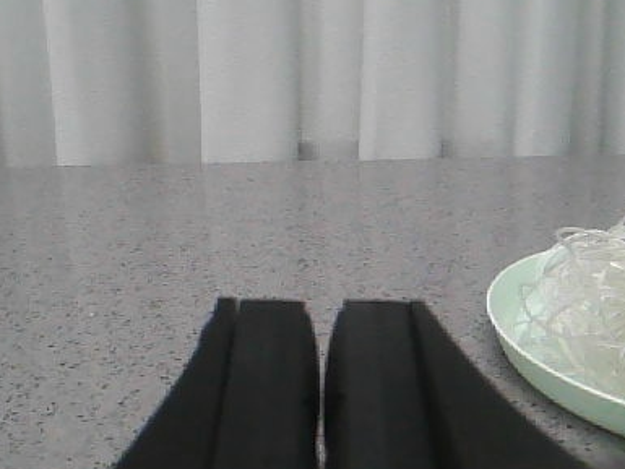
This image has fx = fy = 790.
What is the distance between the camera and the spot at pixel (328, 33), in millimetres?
733 millimetres.
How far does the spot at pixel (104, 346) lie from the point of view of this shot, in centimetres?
39.6 centimetres.
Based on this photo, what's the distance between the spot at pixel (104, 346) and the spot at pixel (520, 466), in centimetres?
34.3 centimetres.
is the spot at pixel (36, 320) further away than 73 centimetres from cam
No.
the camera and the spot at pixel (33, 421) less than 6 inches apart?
No.
